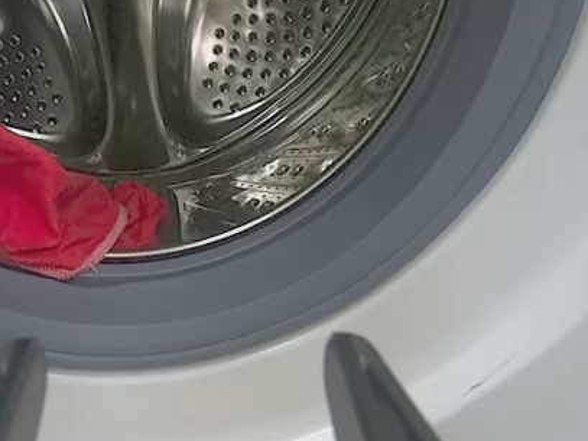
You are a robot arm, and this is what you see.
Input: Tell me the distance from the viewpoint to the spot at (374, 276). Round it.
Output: Approx. 32 cm
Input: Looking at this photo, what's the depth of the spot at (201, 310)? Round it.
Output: Approx. 32 cm
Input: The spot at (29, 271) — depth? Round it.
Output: Approx. 33 cm
